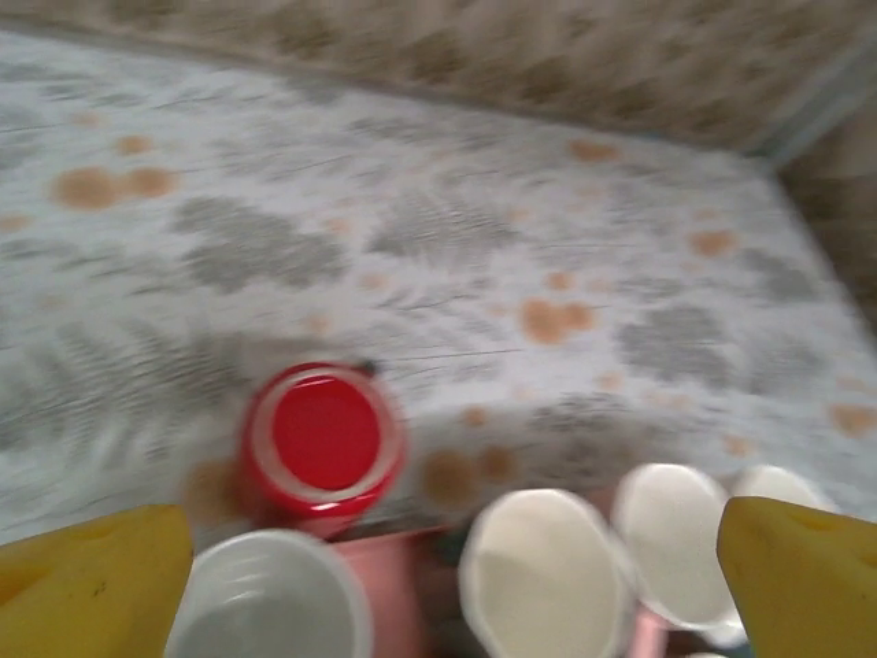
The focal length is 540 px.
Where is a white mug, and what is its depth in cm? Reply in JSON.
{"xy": [546, 592], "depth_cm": 27.1}
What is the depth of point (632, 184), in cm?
63.3
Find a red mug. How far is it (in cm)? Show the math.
Pixel: (324, 432)
Edges: (241, 433), (400, 464)
Size in pixels = sqrt((400 - 241)**2 + (464 - 433)**2) = 162 px
Physical size ~ 7.9 cm
Depth = focal length * physical size / size in pixels = 540 * 7.9 / 162 = 26.3 cm
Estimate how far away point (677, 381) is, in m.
0.499
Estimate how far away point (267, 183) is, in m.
0.438
